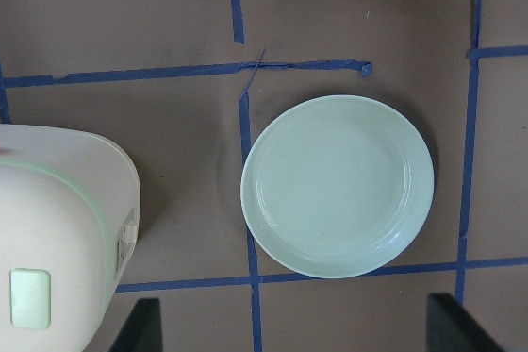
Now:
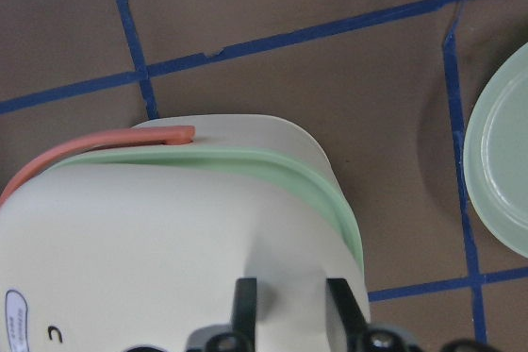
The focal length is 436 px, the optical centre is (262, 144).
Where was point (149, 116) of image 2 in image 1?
[2, 119]
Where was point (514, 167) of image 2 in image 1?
[282, 197]
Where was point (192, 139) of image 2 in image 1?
out of view
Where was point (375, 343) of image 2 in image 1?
on the gripper
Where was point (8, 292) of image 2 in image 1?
out of view
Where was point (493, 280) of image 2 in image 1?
[268, 281]
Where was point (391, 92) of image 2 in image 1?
[198, 129]
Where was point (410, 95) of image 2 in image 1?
[212, 133]
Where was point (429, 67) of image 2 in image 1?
[228, 114]
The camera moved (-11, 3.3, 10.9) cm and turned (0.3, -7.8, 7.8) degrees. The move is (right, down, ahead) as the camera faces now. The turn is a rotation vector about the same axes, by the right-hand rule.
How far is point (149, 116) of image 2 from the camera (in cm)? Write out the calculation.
In image 1: (2, 119)
Lens distortion: small
Corrected for the turn = (2, 119) rotated by (-0.3, 7.8, -7.8) degrees = (76, 152)
Shift in x = 76 - 149 = -73 px
Pixels from centre = 76 - 262 = -186 px
Depth = (focal length * move right - pixels from centre * move ahead) / shift = (436 * (-11) - (-186) * 10.9) / (-73) = (-4796 - (-2027.4)) / (-73) = -2768.6 / (-73) = 37.9 cm
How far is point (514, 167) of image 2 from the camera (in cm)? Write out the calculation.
In image 1: (282, 197)
Lens distortion: small
Corrected for the turn = (282, 197) rotated by (-0.3, 7.8, -7.8) degrees = (349, 193)
Shift in x = 349 - 514 = -165 px
Pixels from centre = 349 - 262 = 87 px
Depth = (focal length * move right - pixels from centre * move ahead) / shift = (436 * (-11) - 87 * 10.9) / (-165) = (-4796 - 948.3) / (-165) = -5744.3 / (-165) = 34.8 cm
